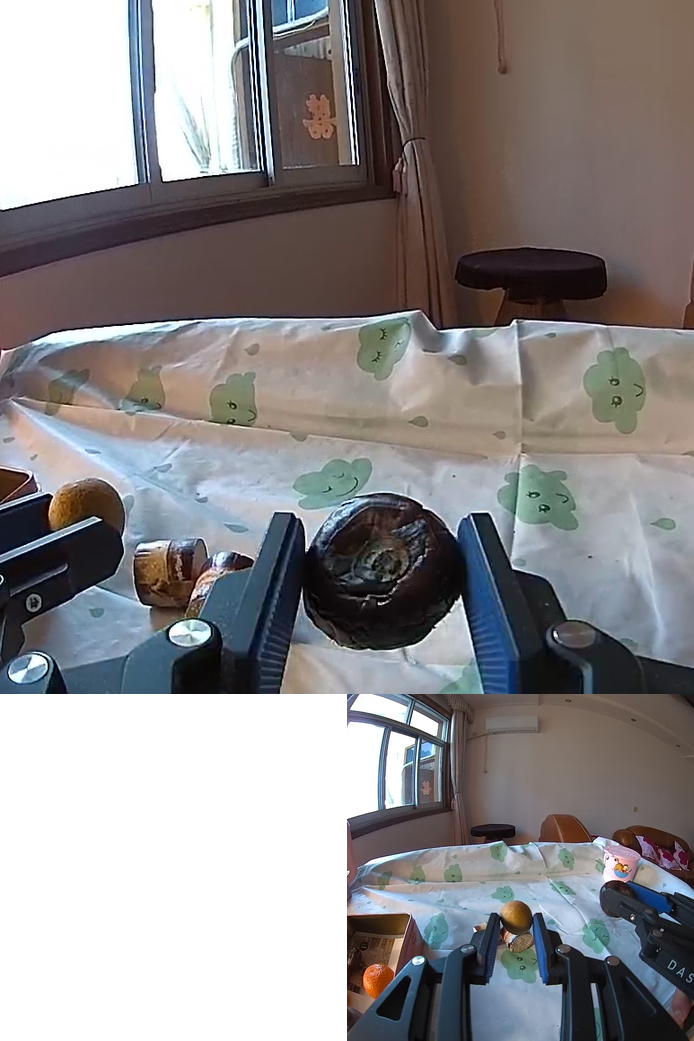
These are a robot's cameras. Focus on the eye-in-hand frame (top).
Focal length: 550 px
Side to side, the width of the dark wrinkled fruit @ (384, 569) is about 3.2 cm.
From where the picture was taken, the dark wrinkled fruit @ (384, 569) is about 10.8 cm away.
